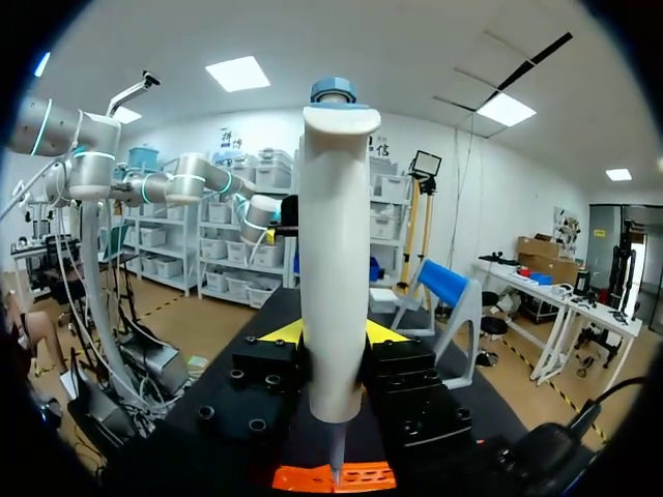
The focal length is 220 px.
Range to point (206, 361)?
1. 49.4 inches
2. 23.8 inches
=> 1
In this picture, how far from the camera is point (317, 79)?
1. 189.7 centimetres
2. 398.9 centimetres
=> 1
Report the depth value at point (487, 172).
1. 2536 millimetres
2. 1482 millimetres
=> 1
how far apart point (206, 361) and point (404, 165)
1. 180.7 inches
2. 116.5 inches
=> 2
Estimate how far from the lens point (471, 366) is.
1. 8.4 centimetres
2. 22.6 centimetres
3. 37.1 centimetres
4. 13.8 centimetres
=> 3
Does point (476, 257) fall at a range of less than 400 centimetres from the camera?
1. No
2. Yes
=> 2
